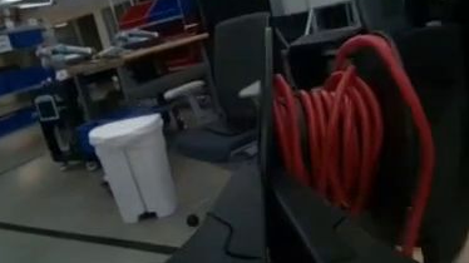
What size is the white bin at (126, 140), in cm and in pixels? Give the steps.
True span: about 58.2 cm
Edges: (123, 121), (142, 211)
Span in the image = sqrt((142 - 123)^2 + (211 - 121)^2) = 92 px
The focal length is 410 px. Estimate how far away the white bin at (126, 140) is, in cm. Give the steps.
Depth = focal length * true span / span in the image = 410 * 58.2 / 92 = 259.4 cm
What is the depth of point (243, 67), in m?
2.163
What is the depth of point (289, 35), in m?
5.144
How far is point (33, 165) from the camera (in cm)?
447.1
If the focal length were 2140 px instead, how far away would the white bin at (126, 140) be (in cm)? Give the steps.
Depth = focal length * true span / span in the image = 2140 * 58.2 / 92 = 1353.8 cm
